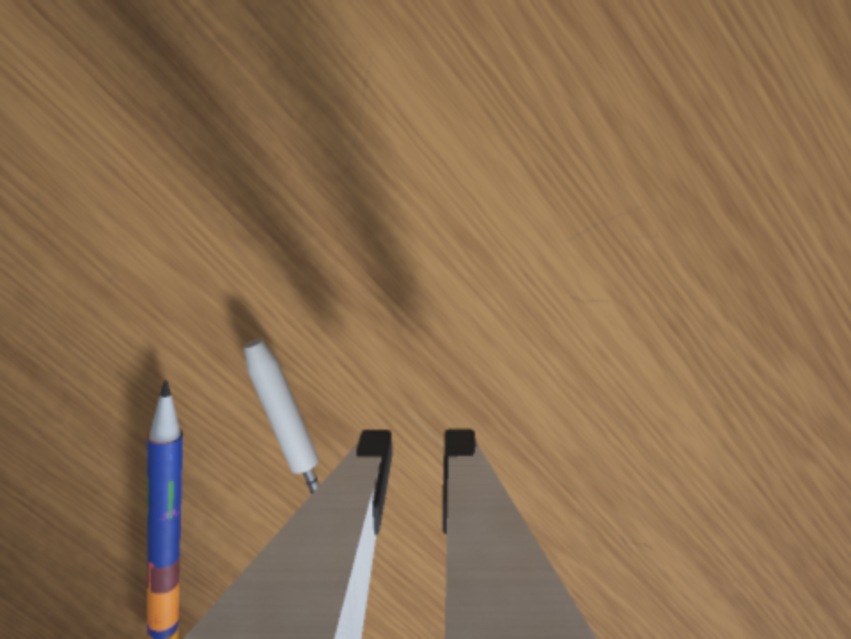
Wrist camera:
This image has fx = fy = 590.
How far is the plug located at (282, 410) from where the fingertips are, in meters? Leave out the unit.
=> 0.039
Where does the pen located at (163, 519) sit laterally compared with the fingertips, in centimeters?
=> 7.7 left
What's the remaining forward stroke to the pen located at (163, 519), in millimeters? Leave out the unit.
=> 8
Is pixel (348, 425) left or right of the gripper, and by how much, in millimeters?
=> 22 left
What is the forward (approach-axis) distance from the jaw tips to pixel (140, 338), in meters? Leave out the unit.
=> 0.017
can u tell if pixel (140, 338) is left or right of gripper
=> left
